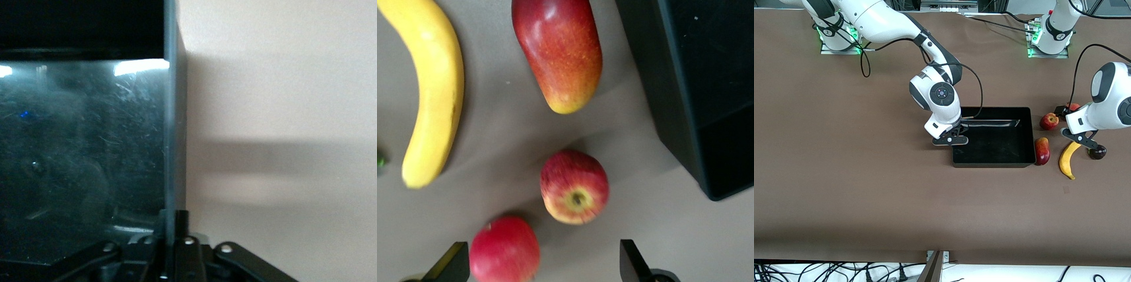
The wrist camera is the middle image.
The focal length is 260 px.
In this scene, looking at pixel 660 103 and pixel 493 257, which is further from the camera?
pixel 493 257

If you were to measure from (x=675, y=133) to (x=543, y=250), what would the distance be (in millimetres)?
230

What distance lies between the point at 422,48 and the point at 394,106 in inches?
3.09

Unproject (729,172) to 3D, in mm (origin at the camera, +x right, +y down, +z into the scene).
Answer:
(150, 29, 233)

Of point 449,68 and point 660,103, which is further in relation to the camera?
point 660,103

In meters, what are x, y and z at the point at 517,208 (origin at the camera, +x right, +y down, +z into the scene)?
(-0.058, 0.083, 0.308)

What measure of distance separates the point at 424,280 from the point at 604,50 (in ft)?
0.76

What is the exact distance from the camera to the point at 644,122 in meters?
0.29

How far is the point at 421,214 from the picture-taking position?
11.53 inches

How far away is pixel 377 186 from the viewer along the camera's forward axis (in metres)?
0.27

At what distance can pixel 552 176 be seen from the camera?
0.24m

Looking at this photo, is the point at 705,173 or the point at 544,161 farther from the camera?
the point at 544,161

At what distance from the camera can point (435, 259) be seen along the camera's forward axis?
12.66 inches

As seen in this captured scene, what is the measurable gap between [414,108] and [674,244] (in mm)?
380

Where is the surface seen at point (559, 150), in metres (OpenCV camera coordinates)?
(-0.007, 0.011, 0.286)

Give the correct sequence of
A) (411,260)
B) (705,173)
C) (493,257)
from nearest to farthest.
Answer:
(705,173), (493,257), (411,260)

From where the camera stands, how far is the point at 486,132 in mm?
266

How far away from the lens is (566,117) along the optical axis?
273mm

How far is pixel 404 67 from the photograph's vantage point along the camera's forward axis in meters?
0.23

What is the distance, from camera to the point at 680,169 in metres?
0.32

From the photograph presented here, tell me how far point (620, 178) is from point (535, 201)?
10.7cm

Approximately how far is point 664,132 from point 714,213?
0.599 ft

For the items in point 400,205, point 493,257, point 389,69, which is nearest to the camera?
point 389,69
